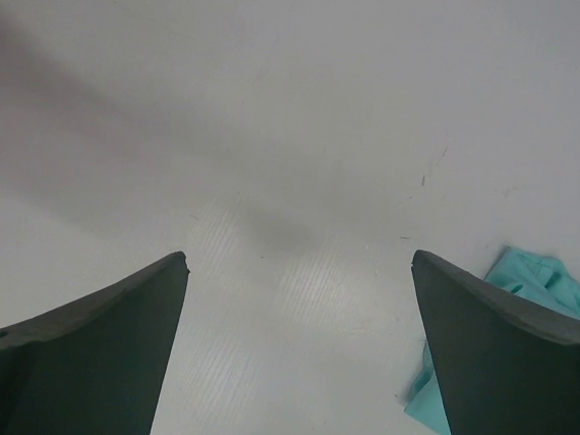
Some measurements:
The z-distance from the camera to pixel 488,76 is 0.453 m.
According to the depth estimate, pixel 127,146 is 0.432 m from the camera.
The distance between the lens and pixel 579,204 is 0.453 m.
